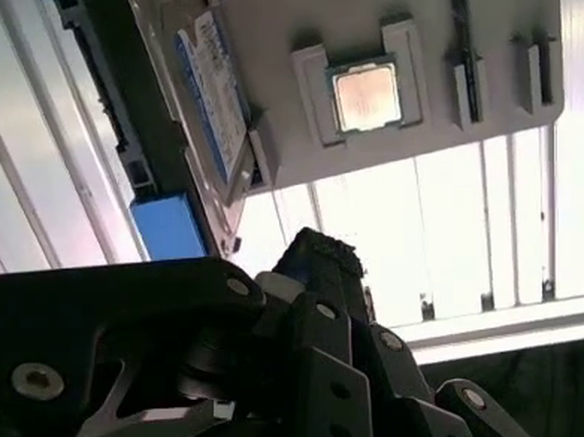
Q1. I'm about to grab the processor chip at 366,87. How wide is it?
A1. 3.3 cm.

